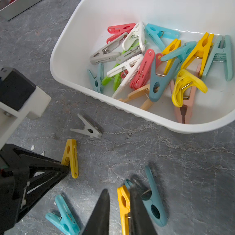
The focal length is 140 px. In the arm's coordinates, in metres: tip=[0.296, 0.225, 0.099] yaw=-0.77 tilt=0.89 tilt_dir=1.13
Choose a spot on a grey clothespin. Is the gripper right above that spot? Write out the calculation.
Grey clothespin: pixel (87, 129)
Where the gripper would land: (143, 188)
Gap right in the image ≈ -0.079 m
Gap up in the image ≈ 0.075 m
Image right, in the arm's axes = (cos(yaw), sin(yaw)) = (cos(-0.77), sin(-0.77)) = (0.718, -0.696)
Image up, in the arm's axes = (-sin(yaw), cos(yaw)) = (0.696, 0.718)
Move = gap right × image right + gap up × image up = -0.079 × (0.718, -0.696) + 0.075 × (0.696, 0.718) = (-0.005, 0.109) m
New position = tip + move = (0.296, 0.225) + (-0.005, 0.109) = (0.291, 0.334) m
Distance to move = √((-0.005)² + 0.109²) = 0.109 m
Lined up (within 0.02 m)? 0.109 ≥ 0.02, so no
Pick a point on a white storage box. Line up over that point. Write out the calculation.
White storage box: pixel (194, 127)
Where the gripper would land: (143, 188)
Gap right in the image ≈ 0.057 m
Gap up in the image ≈ 0.047 m
Image right, in the arm's axes = (cos(yaw), sin(yaw)) = (cos(-0.77), sin(-0.77)) = (0.718, -0.696)
Image up, in the arm's axes = (-sin(yaw), cos(yaw)) = (0.696, 0.718)
Move = gap right × image right + gap up × image up = 0.057 × (0.718, -0.696) + 0.047 × (0.696, 0.718) = (0.074, -0.006) m
New position = tip + move = (0.296, 0.225) + (0.074, -0.006) = (0.370, 0.219) m
Distance to move = √(0.074² + (-0.006)²) = 0.074 m
Lined up before the move (within 0.02 m)? 0.074 ≥ 0.02, so no
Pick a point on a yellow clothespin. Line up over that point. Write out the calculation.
Yellow clothespin: pixel (71, 157)
Where the gripper would land: (143, 188)
Gap right in the image ≈ -0.105 m
Gap up in the image ≈ 0.038 m
Image right, in the arm's axes = (cos(yaw), sin(yaw)) = (cos(-0.77), sin(-0.77)) = (0.718, -0.696)
Image up, in the arm's axes = (-sin(yaw), cos(yaw)) = (0.696, 0.718)
Move = gap right × image right + gap up × image up = -0.105 × (0.718, -0.696) + 0.038 × (0.696, 0.718) = (-0.049, 0.100) m
New position = tip + move = (0.296, 0.225) + (-0.049, 0.100) = (0.247, 0.325) m
Distance to move = √((-0.049)² + 0.100²) = 0.111 m
Lined up before the move (within 0.02 m)? 0.111 ≥ 0.02, so no
